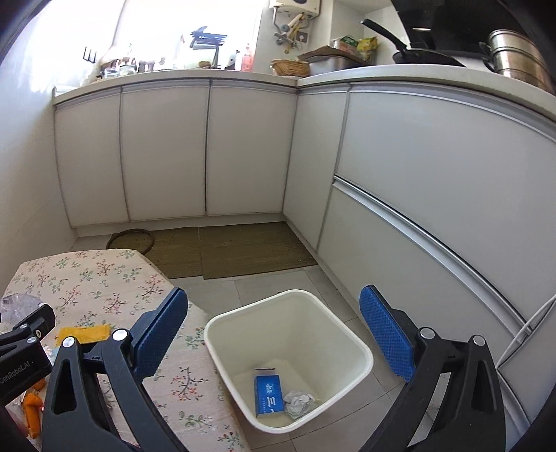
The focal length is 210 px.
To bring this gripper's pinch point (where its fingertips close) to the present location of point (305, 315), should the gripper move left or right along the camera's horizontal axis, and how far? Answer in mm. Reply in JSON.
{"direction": "right", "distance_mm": 66}

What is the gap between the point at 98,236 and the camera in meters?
0.886

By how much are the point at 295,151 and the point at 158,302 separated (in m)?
0.853

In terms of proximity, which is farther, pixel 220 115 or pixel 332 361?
pixel 220 115

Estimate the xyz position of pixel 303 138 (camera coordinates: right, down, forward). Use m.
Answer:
(0.132, -0.402, 0.874)

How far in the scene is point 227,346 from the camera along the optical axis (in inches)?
14.47

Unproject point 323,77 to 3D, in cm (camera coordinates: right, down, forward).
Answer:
(18.5, -57.1, 63.9)

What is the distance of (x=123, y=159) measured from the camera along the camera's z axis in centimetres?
75.1

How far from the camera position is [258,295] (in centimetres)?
75.1

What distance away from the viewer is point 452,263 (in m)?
0.320

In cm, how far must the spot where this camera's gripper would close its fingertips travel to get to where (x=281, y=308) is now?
30.8

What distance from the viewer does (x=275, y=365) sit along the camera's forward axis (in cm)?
47.8

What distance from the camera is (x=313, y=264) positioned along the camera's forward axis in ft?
3.096

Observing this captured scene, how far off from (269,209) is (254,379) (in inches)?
33.96

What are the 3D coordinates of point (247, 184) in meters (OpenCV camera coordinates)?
(-0.129, -0.224, 1.032)

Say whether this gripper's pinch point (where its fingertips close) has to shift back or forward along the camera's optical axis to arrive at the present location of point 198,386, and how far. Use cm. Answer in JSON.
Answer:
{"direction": "forward", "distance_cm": 9.6}

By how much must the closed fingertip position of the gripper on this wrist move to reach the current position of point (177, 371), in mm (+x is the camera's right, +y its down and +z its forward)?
(-141, 168, 108)

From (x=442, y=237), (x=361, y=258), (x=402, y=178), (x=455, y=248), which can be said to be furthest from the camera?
(x=361, y=258)

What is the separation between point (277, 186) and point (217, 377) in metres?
0.952

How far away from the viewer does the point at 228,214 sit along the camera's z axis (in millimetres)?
1083

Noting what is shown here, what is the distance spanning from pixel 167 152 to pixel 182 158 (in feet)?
0.247

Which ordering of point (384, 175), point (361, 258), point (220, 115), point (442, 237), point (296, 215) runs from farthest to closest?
point (296, 215) → point (220, 115) → point (361, 258) → point (384, 175) → point (442, 237)

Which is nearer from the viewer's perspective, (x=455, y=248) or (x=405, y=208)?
(x=455, y=248)

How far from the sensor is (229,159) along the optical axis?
93.8cm

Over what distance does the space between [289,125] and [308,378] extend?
100.7 centimetres

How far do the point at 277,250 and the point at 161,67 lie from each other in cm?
144.1

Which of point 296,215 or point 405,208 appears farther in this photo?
point 296,215
